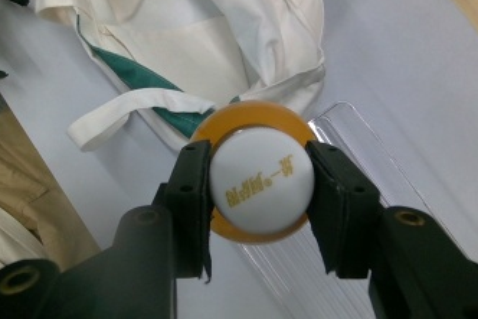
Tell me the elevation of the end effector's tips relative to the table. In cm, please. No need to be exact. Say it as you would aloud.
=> Twenty-five centimetres
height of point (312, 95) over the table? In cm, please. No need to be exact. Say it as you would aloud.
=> Nine centimetres
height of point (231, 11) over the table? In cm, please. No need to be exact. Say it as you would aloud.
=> Eight centimetres
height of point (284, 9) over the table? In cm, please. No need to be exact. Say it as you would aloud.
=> Three centimetres
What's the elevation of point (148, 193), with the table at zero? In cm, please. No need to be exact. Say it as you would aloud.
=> Zero centimetres
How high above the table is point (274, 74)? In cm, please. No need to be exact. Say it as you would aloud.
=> Eight centimetres
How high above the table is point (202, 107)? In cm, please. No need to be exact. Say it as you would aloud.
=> Nine centimetres
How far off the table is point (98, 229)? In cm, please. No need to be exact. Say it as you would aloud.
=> Zero centimetres
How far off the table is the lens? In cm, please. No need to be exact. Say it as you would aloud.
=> Thirty-six centimetres
